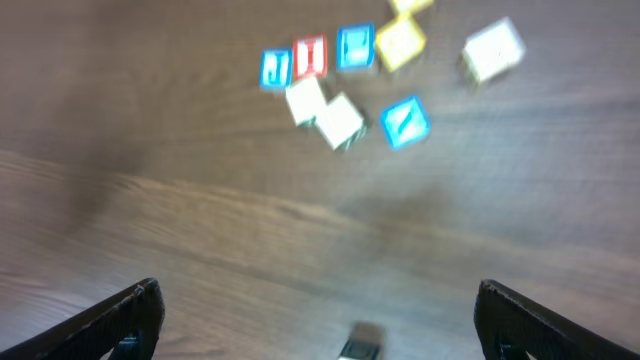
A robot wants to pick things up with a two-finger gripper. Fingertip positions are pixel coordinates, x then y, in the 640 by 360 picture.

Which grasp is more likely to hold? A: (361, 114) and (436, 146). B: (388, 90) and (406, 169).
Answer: B

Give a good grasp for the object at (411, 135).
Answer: [[375, 140], [437, 114]]

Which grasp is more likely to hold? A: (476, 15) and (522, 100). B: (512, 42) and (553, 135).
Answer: A

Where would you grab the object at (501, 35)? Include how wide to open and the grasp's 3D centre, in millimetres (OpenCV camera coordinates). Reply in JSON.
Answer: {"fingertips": [[453, 81], [523, 43]], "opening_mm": 54, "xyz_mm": [130, -89, 246]}

